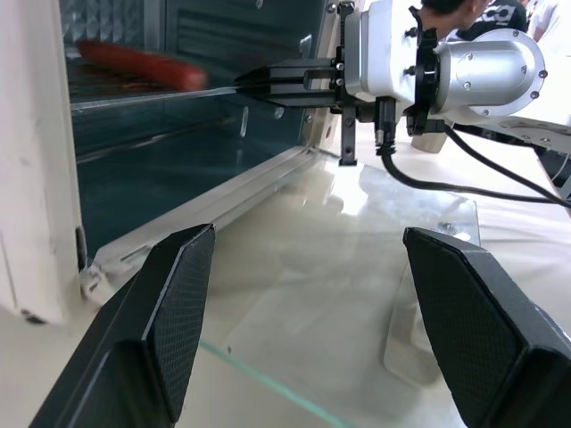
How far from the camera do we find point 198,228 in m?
0.096

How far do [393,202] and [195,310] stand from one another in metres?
0.285

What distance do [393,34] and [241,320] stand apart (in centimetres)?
17.5

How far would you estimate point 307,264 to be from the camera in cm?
23.6

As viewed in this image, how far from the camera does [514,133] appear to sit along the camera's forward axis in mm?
260

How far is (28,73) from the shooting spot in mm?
97

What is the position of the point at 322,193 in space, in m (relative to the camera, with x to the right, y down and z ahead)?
(0.034, -0.019, 0.320)

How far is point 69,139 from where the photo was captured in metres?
0.110

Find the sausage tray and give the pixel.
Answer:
(134, 84)

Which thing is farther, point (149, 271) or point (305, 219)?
point (305, 219)

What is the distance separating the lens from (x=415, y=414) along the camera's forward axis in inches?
6.11

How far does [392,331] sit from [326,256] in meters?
0.070

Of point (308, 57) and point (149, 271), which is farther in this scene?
point (308, 57)

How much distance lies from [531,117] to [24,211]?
28.5cm

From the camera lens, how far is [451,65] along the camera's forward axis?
0.217m

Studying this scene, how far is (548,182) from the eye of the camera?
1.550 ft

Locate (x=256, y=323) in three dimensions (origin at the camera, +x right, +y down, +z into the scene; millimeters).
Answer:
(-15, 57, 185)

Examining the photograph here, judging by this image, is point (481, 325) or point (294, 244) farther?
point (294, 244)
